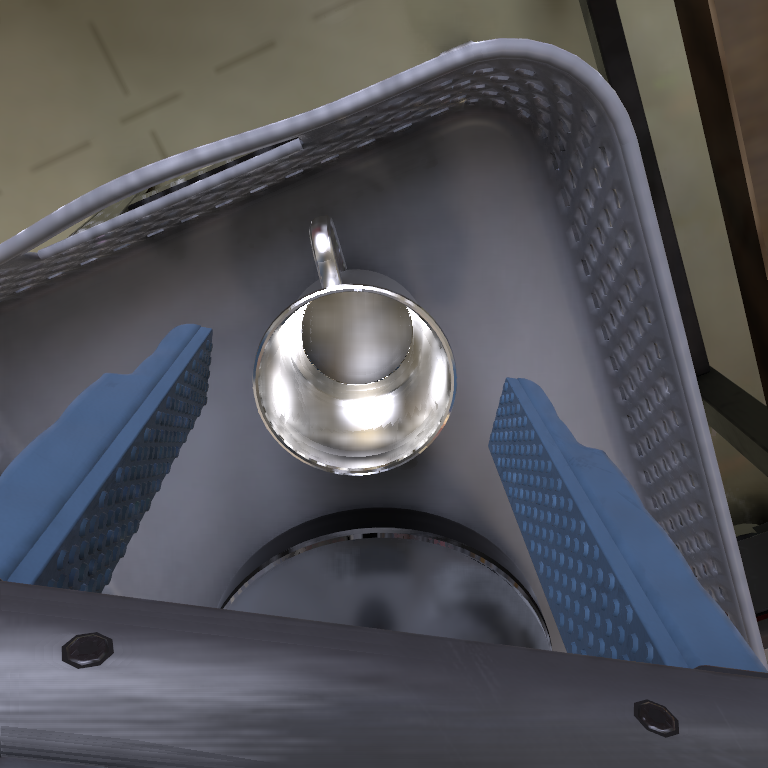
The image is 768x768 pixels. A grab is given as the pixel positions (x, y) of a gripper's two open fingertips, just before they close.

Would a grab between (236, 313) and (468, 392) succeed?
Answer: Yes

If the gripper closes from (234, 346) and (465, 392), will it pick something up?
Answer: Yes

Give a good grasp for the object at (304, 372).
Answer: [[231, 349], [479, 357]]

